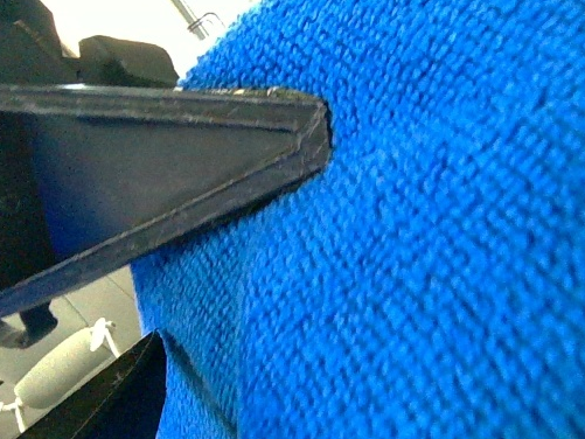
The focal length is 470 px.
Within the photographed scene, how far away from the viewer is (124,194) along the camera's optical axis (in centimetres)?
8.3

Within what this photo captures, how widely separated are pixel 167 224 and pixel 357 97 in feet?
0.118

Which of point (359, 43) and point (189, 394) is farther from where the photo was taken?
point (189, 394)

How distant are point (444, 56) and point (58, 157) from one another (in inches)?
2.86

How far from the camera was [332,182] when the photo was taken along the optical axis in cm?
6.6

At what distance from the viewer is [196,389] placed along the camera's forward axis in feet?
0.297

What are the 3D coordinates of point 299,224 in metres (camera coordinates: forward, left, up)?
(0.066, -0.001, -0.001)

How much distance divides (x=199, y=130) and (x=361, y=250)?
0.032 meters

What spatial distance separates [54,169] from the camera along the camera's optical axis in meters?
0.094

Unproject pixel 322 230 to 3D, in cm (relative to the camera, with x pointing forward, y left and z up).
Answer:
(6.4, -0.4, -0.2)

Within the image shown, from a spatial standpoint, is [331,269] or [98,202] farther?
[98,202]

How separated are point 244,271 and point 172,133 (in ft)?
0.081

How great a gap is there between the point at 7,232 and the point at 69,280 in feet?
0.076

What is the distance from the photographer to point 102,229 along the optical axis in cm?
9.0

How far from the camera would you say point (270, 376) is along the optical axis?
6.3cm

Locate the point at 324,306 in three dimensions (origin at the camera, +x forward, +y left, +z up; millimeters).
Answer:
(61, -4, -11)

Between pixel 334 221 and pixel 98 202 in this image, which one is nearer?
pixel 334 221

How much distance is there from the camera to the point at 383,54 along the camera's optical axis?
0.214 ft

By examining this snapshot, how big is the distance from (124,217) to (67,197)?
0.018m

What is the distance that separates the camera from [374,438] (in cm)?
5.4

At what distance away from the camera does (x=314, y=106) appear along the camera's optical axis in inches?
2.67
